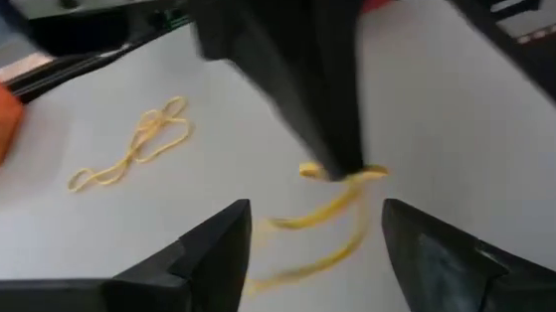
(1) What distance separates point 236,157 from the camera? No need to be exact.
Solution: 302 millimeters
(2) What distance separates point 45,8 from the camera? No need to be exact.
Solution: 105 millimeters
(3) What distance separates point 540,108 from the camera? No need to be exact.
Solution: 227 millimeters
